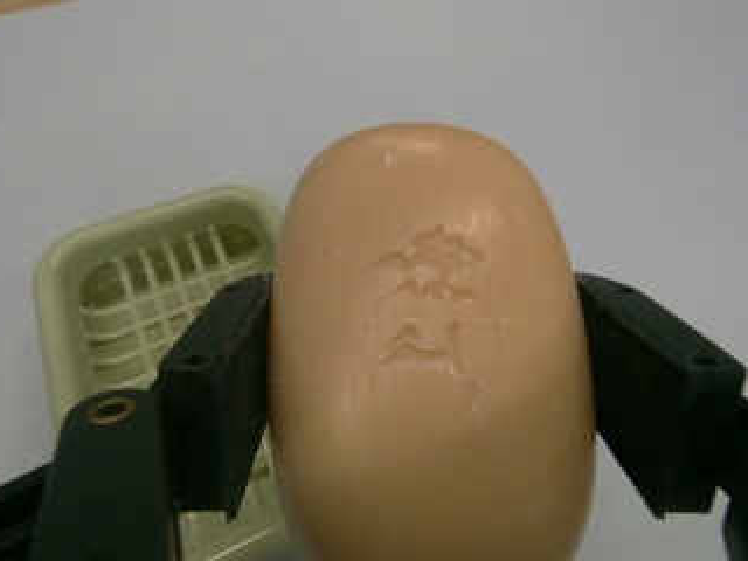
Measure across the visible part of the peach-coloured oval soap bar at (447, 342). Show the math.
Real size ≈ 5.2 cm
Edges: (272, 342), (585, 342)
Size in pixels = 585 - 272 = 313 px
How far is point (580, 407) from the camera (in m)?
0.080
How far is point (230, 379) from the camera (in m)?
0.071
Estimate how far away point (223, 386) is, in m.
0.068
